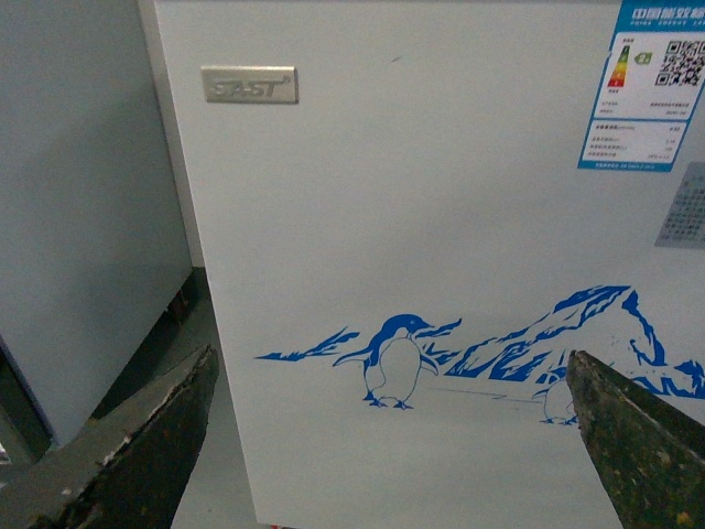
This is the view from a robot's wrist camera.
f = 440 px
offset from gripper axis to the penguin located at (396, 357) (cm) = right 3, then down 22
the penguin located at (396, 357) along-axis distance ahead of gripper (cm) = 25
